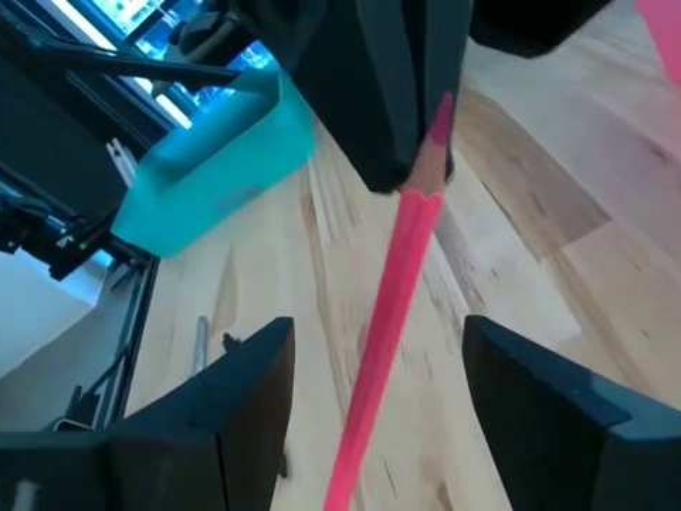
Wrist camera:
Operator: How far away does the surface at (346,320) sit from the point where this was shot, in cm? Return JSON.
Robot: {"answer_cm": 31.2}
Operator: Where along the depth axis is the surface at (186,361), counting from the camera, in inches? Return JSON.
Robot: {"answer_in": 15.6}
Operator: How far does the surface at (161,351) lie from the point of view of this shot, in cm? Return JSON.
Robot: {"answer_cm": 43.3}
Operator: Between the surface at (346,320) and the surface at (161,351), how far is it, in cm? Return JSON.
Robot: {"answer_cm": 21.7}
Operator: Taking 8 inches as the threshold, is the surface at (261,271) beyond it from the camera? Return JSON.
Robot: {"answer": true}
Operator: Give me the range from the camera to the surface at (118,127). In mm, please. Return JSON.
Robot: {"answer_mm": 629}
